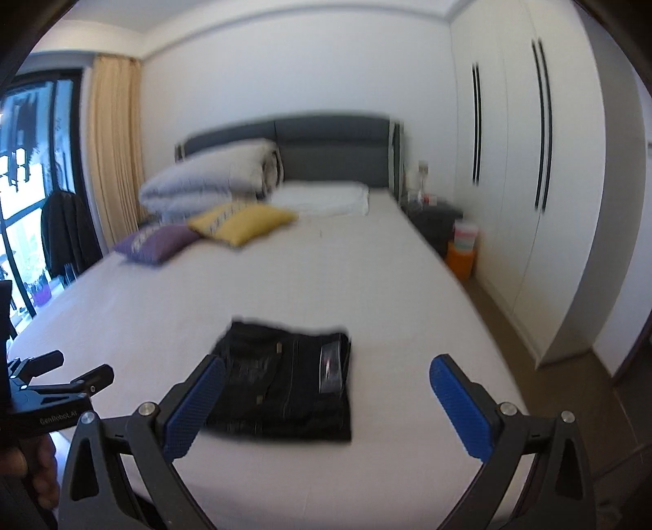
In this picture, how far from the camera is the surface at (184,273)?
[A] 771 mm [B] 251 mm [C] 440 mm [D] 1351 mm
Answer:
A
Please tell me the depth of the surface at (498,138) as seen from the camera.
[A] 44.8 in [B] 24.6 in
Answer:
A
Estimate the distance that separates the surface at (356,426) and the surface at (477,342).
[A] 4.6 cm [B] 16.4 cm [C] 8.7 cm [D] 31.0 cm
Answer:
D
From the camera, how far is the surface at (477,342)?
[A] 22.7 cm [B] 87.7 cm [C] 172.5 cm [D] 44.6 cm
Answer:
D
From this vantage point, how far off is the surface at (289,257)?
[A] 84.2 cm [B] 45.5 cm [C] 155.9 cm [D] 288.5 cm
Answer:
A
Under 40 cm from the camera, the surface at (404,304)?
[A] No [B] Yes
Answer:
A
